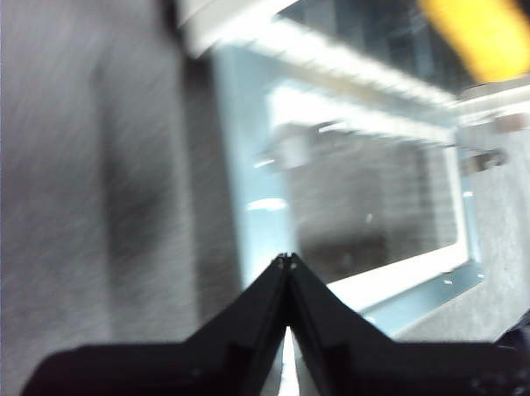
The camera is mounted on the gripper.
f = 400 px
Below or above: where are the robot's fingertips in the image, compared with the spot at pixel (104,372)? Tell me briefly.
The robot's fingertips appear above the spot at pixel (104,372) in the image.
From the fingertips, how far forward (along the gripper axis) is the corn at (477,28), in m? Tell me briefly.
0.17m from the fingertips.
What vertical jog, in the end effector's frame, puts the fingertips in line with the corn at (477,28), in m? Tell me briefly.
Should be 0.08m up.
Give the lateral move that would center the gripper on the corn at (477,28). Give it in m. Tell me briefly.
Looks like 0.12m right.
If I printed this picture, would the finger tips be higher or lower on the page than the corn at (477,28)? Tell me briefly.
The finger tips are lower in the picture.
